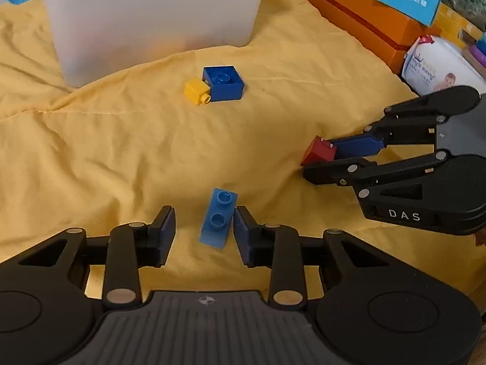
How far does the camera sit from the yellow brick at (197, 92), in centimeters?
It's about 23.6 centimeters away.

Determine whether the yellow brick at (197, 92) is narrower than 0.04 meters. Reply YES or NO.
YES

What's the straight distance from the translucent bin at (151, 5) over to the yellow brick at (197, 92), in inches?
They're about 3.7 inches apart.

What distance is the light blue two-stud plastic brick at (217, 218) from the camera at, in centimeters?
Approximately 15.2 centimeters.

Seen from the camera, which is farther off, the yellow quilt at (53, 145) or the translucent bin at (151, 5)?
Looks like the translucent bin.

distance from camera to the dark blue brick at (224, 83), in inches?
I'd estimate 9.7 inches.

